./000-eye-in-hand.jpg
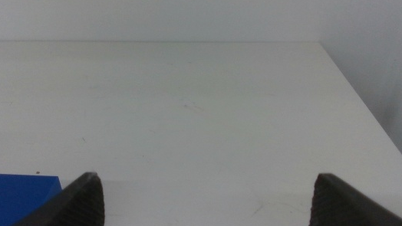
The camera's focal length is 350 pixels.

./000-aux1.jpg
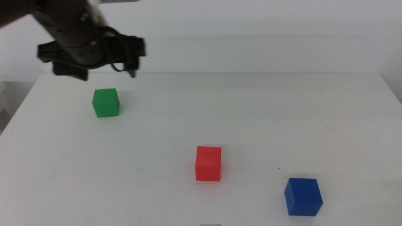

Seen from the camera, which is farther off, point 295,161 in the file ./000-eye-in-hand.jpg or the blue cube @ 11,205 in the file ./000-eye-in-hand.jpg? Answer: Point 295,161 in the file ./000-eye-in-hand.jpg, it's more distant.
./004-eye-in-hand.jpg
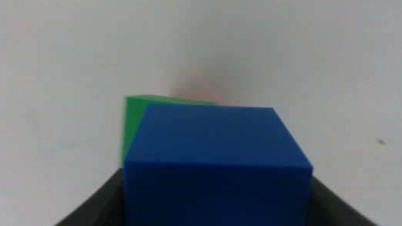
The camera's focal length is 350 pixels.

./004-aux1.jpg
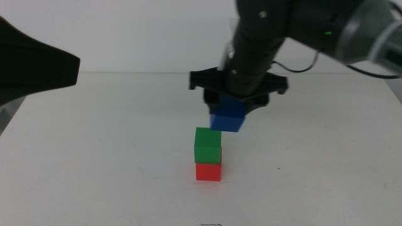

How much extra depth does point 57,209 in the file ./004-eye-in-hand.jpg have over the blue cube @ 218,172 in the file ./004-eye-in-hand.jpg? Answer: 207 mm more distance.
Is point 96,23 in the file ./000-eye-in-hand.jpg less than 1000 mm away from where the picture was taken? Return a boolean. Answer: True
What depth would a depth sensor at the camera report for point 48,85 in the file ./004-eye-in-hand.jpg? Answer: Close to 297 mm.
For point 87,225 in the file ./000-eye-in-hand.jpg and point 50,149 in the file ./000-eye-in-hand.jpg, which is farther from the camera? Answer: That's point 50,149 in the file ./000-eye-in-hand.jpg.
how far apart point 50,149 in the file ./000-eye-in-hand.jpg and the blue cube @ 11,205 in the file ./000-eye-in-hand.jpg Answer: About 136 mm, straight-line.
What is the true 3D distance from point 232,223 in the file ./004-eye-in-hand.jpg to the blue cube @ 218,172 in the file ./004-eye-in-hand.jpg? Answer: About 15 mm apart.
